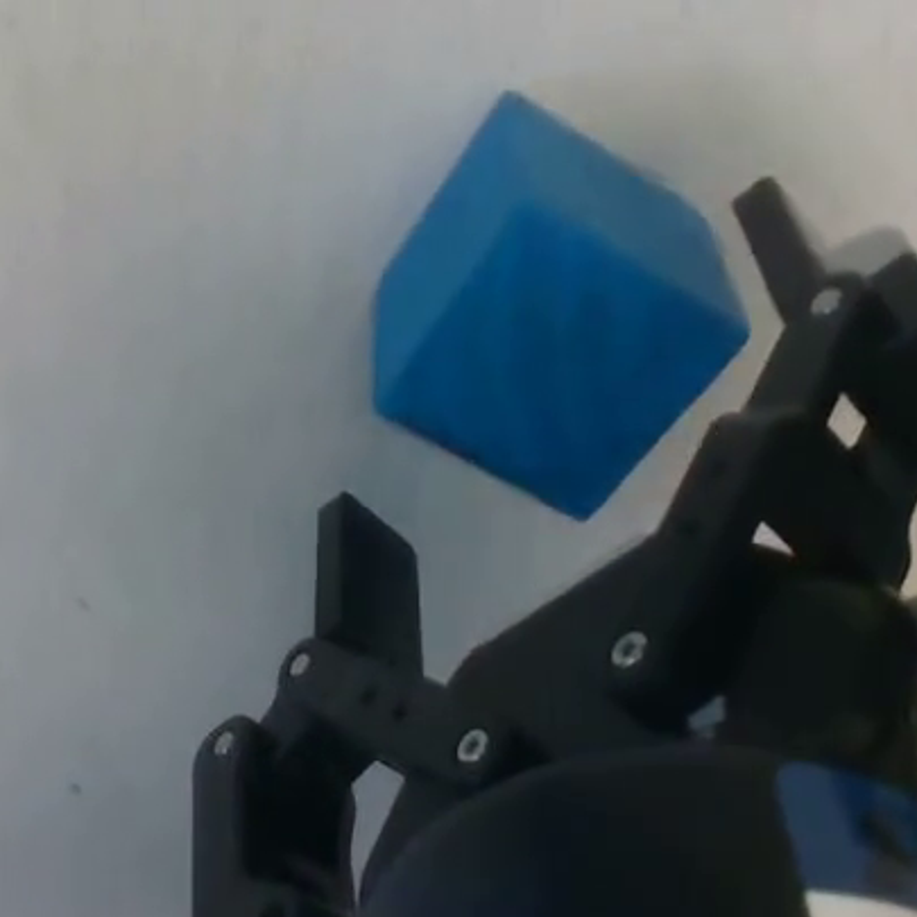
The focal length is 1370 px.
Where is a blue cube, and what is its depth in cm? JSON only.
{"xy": [553, 338], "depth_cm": 23.9}
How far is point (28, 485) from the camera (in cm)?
32.2
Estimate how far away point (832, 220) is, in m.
0.28
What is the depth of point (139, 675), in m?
0.36
